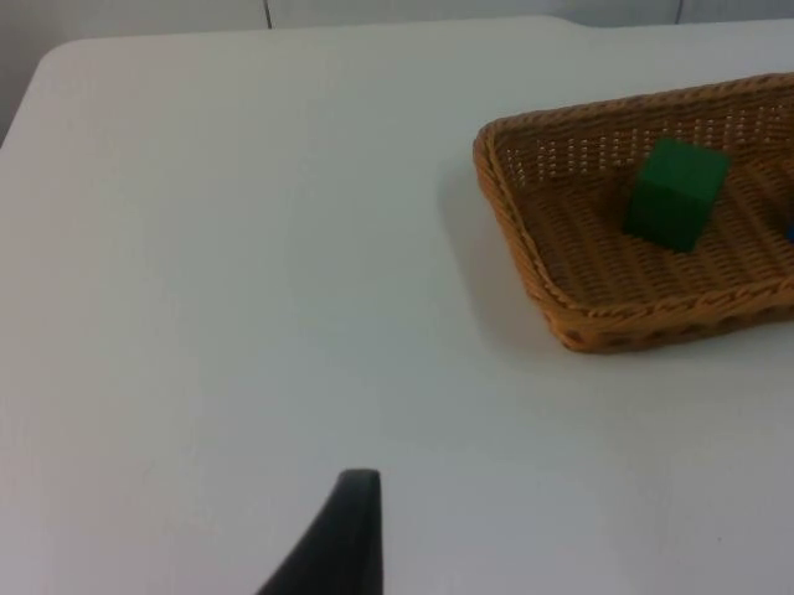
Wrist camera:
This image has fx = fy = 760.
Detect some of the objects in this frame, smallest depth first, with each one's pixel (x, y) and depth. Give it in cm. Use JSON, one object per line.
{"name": "green cube", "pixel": [674, 195], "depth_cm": 48.9}
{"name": "brown wicker basket", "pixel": [556, 182], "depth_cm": 55.9}

